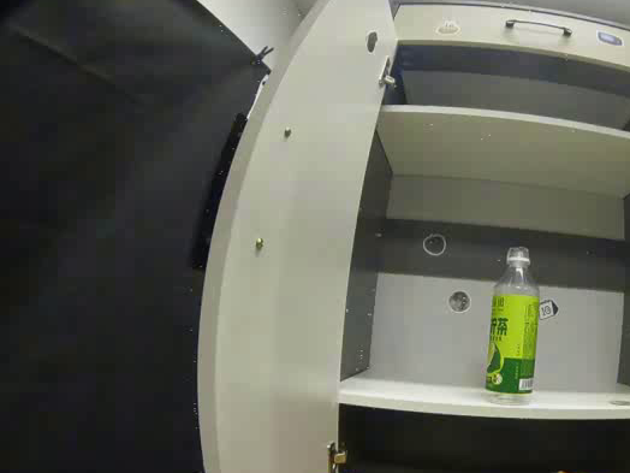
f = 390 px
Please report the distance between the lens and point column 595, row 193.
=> The depth is 60.6 centimetres.
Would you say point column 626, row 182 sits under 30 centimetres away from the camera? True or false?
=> False
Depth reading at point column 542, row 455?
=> 49.3 centimetres or so.
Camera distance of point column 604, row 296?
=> Looks like 54.8 centimetres.
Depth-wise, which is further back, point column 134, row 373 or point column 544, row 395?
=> Point column 134, row 373 is the farther one.
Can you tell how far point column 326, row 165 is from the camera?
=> It's about 35.5 centimetres away.
